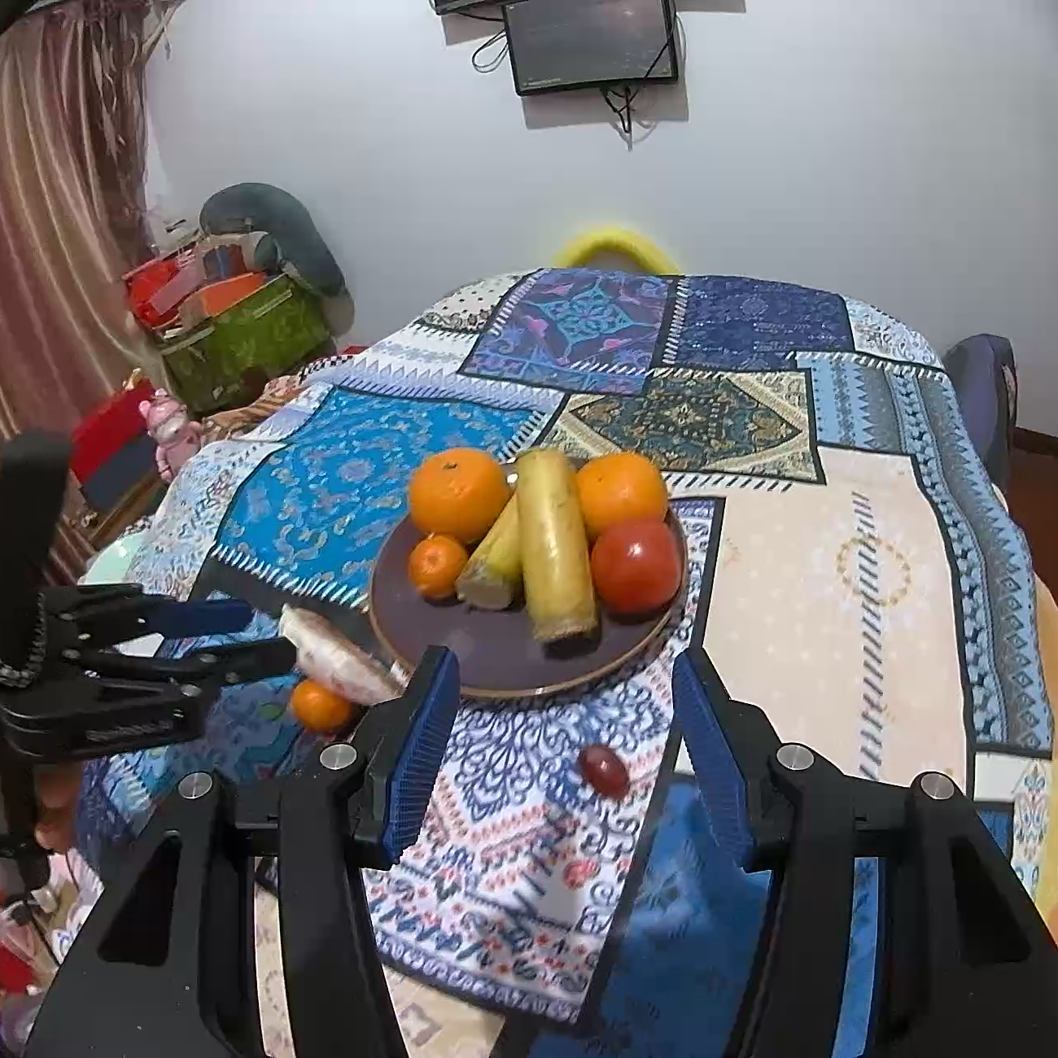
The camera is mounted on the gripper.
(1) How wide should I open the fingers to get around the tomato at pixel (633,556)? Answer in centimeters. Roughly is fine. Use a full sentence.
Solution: The width of the tomato at pixel (633,556) is 5 cm.
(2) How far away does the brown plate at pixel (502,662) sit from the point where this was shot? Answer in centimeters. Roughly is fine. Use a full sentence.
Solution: From the look of it, the brown plate at pixel (502,662) is 27 cm from the camera.
